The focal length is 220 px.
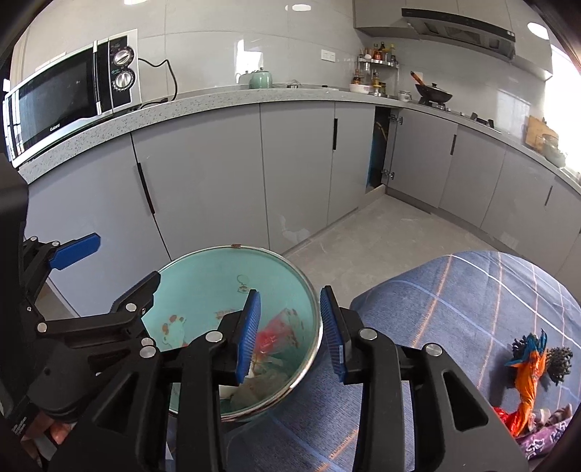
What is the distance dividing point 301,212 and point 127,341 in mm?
979

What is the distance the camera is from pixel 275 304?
32.4 cm

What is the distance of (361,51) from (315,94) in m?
1.588

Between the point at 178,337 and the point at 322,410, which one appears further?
the point at 178,337

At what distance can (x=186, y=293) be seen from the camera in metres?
0.300

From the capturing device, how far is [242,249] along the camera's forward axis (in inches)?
11.75

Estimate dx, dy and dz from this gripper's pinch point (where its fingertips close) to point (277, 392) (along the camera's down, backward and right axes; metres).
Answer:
(0.087, -0.019, -0.009)

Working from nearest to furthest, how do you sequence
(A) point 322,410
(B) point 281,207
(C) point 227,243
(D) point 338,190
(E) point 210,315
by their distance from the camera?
(A) point 322,410 < (E) point 210,315 < (C) point 227,243 < (B) point 281,207 < (D) point 338,190

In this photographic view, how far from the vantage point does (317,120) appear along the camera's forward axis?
816mm

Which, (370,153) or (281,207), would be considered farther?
(370,153)

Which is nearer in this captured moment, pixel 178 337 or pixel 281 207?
pixel 178 337

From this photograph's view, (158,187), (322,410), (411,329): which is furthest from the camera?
(158,187)

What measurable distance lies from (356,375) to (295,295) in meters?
0.210

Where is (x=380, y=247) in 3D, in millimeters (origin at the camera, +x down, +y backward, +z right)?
(56, -1225, 540)

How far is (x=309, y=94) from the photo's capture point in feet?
2.290

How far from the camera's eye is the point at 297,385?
0.156m

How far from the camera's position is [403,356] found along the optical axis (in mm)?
68

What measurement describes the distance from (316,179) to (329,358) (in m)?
0.916

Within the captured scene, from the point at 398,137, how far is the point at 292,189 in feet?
3.657

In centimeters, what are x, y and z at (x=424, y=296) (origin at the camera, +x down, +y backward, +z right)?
(6.2, -20.1, 14.5)

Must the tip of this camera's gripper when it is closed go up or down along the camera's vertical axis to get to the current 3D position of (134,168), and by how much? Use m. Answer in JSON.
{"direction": "up", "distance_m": 0.212}

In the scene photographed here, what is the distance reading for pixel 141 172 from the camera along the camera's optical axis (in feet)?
1.534

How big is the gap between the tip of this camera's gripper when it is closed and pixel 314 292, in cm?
11.1

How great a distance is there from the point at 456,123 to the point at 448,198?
566mm

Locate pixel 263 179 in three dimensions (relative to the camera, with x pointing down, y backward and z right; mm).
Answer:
(-209, -780, -88)

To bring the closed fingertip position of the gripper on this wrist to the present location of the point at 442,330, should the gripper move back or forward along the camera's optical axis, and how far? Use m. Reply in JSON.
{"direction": "forward", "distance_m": 0.038}

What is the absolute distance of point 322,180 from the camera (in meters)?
1.029
